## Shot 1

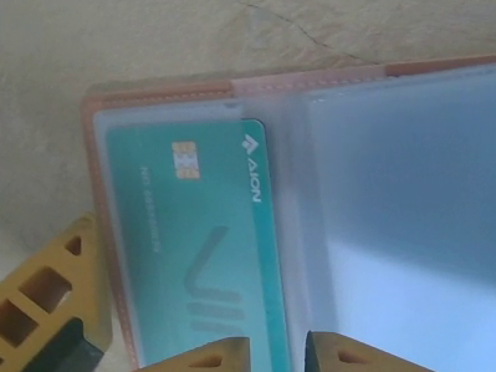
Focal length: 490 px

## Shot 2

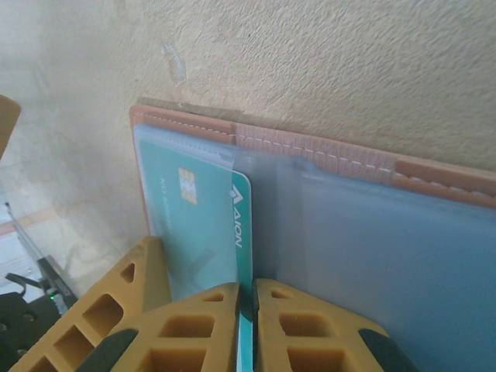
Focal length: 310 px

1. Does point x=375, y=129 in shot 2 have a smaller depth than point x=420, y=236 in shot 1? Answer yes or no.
yes
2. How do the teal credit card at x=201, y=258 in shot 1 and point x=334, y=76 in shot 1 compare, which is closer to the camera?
point x=334, y=76 in shot 1
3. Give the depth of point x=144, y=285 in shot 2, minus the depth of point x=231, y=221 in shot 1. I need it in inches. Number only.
-1.5
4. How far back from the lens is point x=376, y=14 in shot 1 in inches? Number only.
4.6
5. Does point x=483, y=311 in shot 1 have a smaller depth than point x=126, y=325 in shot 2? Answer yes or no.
no
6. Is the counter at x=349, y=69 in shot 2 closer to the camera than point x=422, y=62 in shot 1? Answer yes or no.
yes
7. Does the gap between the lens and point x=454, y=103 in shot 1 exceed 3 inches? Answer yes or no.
yes
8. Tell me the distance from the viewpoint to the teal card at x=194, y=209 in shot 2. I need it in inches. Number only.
3.8
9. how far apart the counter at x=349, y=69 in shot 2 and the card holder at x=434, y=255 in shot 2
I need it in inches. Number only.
1.6
